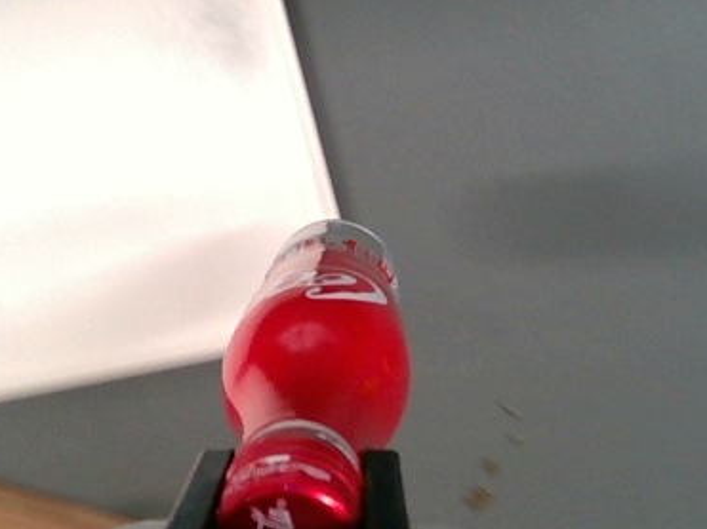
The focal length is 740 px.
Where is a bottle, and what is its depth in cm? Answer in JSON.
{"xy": [315, 354], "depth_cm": 17.8}
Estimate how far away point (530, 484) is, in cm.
51.3
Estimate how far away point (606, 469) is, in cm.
50.5
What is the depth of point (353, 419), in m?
0.168
